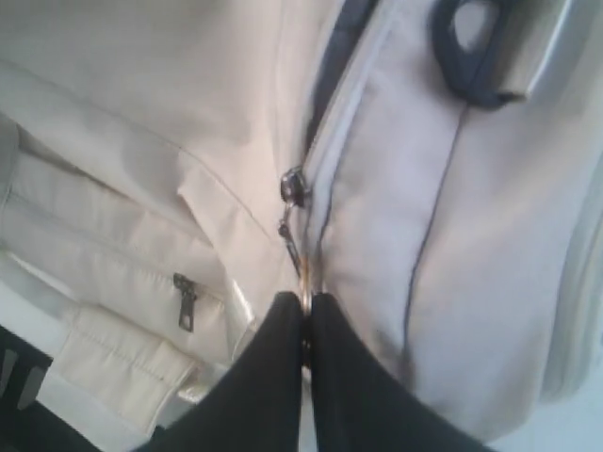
Let me know the depth of point (271, 372). [inches] Just the number. 3.1
Could you estimate how far point (361, 377) is from the camera in inches? Just the number. 3.1
What's the range from the camera to point (317, 300) in inches? Just the number. 4.3
distance camera point (290, 330)
[inches] Just the number. 3.8
hey which is further back, point (403, 425) or point (18, 234) point (18, 234)
Based on this photo, what's the distance between point (361, 377) and point (317, 300) in inches? Just the number. 1.3
